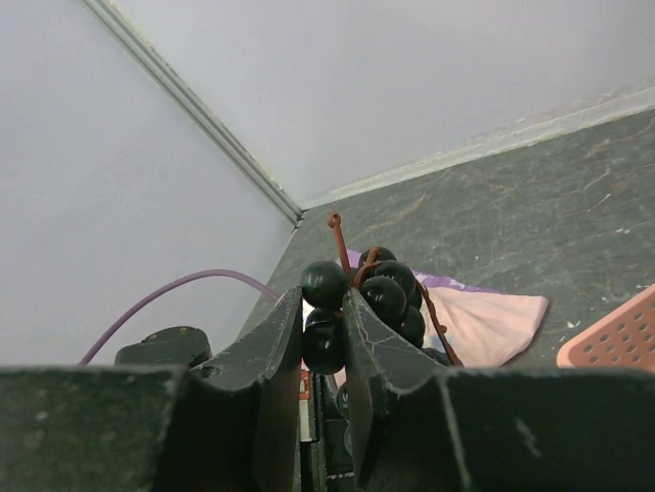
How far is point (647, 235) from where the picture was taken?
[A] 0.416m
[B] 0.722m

A

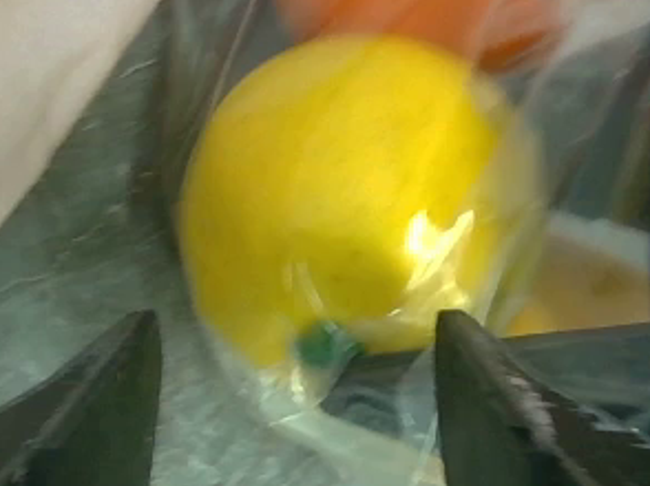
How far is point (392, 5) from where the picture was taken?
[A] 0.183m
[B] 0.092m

A

